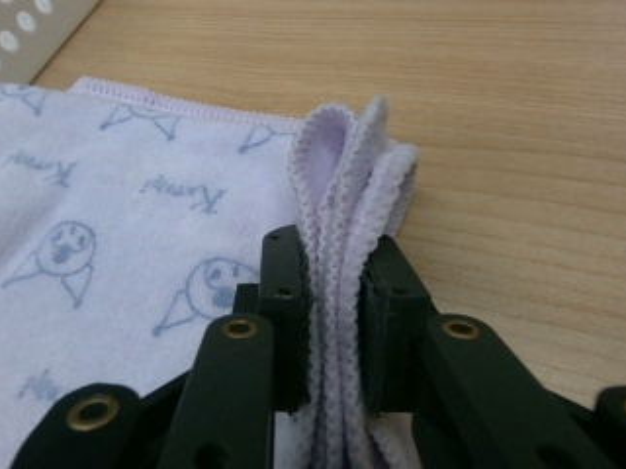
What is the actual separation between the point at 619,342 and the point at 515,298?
23mm

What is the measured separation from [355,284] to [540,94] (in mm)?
107

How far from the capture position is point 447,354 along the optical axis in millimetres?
62

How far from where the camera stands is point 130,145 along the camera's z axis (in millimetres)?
130

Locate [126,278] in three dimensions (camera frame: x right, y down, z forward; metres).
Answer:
(-0.044, 0.010, 0.097)

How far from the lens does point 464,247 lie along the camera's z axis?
0.402 ft

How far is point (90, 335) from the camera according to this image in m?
0.09

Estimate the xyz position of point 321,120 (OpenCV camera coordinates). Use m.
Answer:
(0.002, -0.027, 0.099)

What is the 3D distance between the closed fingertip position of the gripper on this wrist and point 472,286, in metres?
0.04

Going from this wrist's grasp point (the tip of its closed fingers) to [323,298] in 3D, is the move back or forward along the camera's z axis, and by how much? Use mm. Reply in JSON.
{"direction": "back", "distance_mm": 30}

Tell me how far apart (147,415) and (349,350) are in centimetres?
3.6

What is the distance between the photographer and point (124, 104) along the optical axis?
0.484ft

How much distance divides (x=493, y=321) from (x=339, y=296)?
0.05 meters

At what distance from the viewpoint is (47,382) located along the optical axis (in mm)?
89

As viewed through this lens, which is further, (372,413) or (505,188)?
(505,188)

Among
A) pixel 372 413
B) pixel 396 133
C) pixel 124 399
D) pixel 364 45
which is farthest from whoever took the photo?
pixel 364 45

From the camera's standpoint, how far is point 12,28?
19.8 centimetres

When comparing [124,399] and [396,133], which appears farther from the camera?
[396,133]

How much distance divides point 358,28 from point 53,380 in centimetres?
16.9

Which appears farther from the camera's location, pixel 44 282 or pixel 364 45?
pixel 364 45

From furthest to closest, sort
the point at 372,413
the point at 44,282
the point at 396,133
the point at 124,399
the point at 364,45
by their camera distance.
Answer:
1. the point at 364,45
2. the point at 396,133
3. the point at 44,282
4. the point at 372,413
5. the point at 124,399

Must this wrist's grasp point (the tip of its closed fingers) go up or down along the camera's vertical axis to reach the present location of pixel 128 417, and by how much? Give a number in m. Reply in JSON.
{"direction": "down", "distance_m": 0.017}

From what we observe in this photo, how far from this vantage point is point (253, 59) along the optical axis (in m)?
0.19

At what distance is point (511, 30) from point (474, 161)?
0.06 meters

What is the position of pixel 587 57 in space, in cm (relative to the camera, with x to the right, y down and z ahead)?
(9.2, -6.0, 14.8)

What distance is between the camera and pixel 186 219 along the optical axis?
104 millimetres

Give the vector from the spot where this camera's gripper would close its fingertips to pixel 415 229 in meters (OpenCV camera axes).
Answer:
(0.028, -0.008, 0.015)
